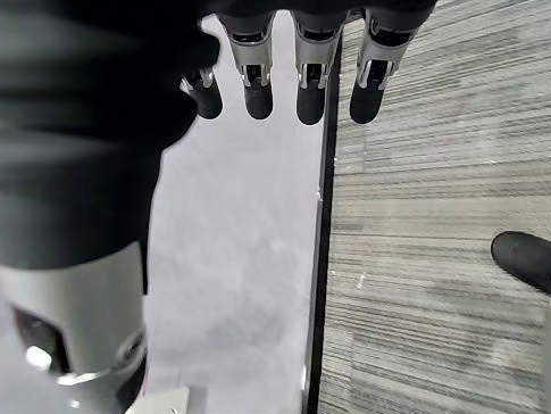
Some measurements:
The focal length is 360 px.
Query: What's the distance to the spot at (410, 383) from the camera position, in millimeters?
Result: 605 millimeters.
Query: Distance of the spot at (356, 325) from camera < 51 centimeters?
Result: no
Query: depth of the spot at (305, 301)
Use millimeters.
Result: I'd say 681 millimeters.
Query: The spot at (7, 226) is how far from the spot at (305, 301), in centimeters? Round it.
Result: I'd say 65 centimeters.
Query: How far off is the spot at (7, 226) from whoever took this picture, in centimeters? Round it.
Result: Somewhere near 6 centimeters.
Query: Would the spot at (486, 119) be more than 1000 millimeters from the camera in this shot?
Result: no
